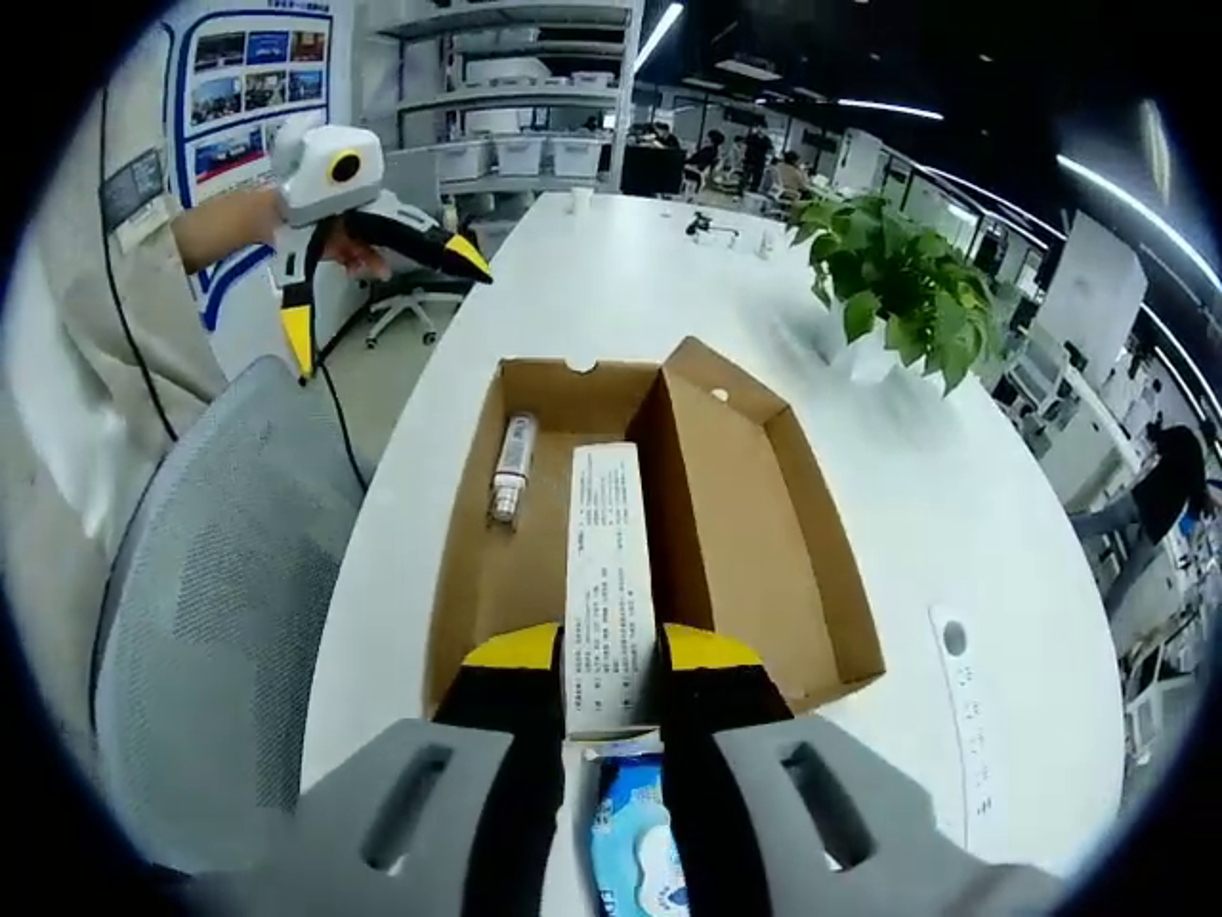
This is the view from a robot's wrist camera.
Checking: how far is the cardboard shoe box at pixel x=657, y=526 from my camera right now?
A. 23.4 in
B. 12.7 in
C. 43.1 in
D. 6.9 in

B. 12.7 in

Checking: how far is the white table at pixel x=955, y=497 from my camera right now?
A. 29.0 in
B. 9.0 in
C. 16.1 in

C. 16.1 in

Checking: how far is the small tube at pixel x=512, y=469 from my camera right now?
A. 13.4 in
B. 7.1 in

A. 13.4 in

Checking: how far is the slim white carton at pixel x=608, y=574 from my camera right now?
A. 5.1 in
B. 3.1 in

A. 5.1 in

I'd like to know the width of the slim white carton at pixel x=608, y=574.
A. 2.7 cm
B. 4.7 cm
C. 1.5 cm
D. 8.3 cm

A. 2.7 cm

